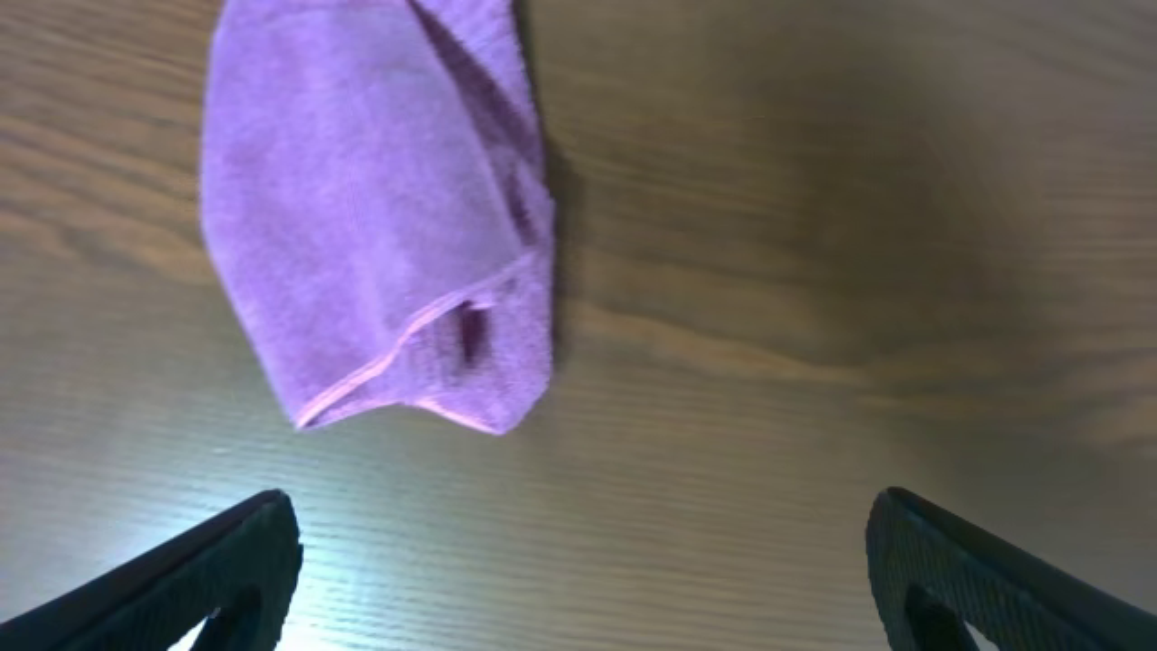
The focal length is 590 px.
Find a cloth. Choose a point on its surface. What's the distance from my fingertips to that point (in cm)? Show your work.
Where the fingertips would meet: pixel (571, 538), depth ~ 9.5 cm
Cloth: pixel (380, 208), depth ~ 22.9 cm
Ahead = object depth - fingertip depth = 22.9 - 9.5 = 13.4 cm
Right of the fingertips ~ -7.5 cm
Down from the fingertips ~ -7.9 cm
Straight-line distance = sqrt(ahead**2 + right**2 + down**2) = sqrt(13.4**2 + (-7.5)**2 + (-7.9)**2) = 17.3 cm
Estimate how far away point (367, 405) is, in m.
0.232
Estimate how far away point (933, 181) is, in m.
0.290
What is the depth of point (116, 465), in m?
0.232
